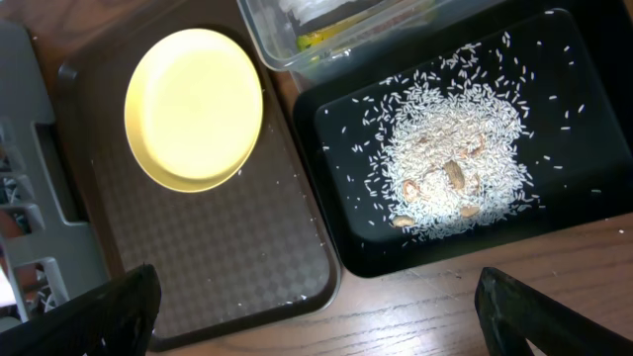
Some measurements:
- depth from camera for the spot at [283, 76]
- Roughly 0.351 m.
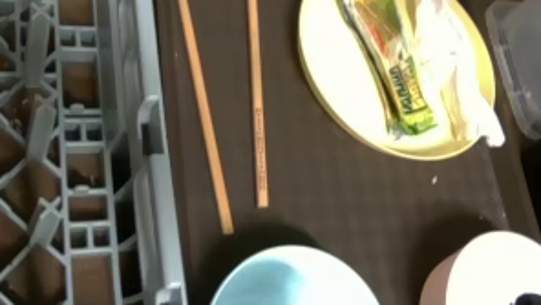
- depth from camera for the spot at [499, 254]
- Roughly 0.433 m.
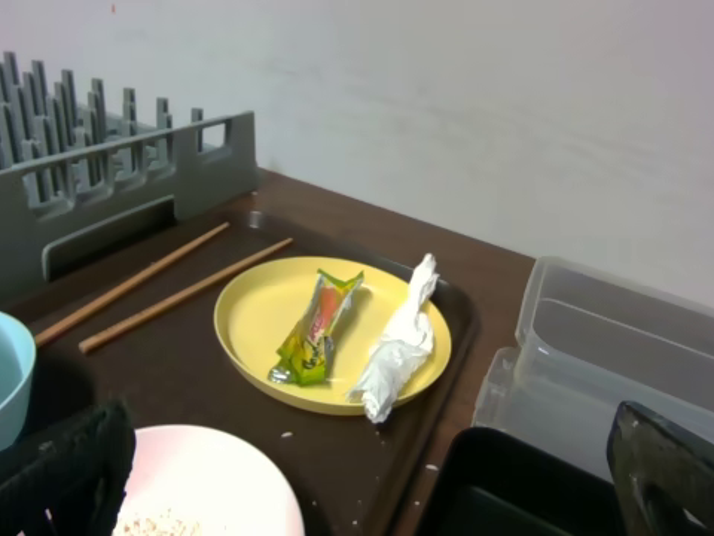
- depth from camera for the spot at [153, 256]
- Roughly 0.446 m.
